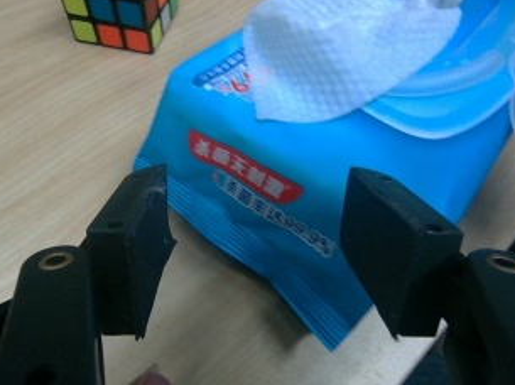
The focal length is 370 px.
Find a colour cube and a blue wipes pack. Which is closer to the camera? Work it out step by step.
Colour cube: at (119, 9), depth ≈ 21.9 cm
Blue wipes pack: at (259, 169), depth ≈ 13.0 cm
Compare the depths: 13.0 < 21.9
Closer: blue wipes pack
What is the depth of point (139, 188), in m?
0.09
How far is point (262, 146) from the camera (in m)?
0.13
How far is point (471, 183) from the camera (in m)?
0.13
